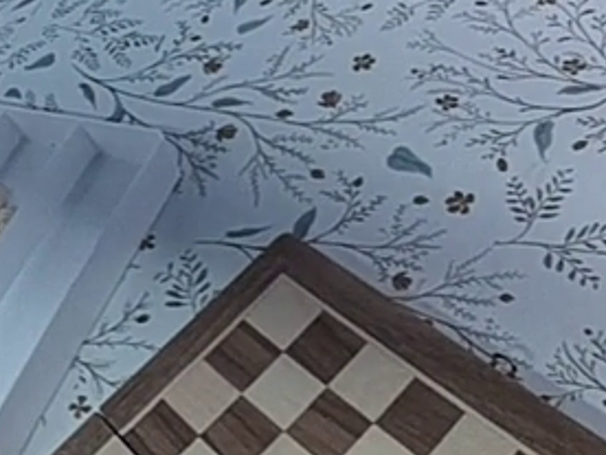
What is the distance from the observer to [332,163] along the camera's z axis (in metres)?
0.47

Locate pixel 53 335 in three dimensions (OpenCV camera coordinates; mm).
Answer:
(-140, 62, 407)

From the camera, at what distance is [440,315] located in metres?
0.39

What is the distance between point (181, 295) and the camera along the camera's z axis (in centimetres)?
43.8

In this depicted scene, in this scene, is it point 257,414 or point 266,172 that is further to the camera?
point 266,172

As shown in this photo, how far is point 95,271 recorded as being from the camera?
433 mm

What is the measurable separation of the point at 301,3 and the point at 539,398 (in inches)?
14.63

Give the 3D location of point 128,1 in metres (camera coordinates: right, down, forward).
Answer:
(-0.156, -0.203, 0.641)

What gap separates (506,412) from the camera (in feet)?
1.07

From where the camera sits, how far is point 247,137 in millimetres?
502

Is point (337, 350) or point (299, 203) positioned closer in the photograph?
point (337, 350)

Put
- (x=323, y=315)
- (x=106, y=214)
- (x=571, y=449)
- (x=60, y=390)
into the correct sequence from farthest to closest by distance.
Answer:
(x=106, y=214) > (x=60, y=390) > (x=323, y=315) > (x=571, y=449)

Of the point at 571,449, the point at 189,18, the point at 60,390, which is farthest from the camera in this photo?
the point at 189,18

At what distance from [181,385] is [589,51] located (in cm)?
33.8

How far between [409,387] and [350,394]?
28mm

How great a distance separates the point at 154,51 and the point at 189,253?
0.21m

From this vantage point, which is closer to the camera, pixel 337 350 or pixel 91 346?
pixel 337 350

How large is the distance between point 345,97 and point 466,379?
229mm

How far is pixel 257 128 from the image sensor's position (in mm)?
504

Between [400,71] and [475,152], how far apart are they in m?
0.09

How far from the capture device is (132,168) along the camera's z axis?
1.654ft

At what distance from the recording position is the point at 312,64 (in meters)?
0.53

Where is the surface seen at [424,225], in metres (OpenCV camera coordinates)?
(0.070, -0.001, 0.427)
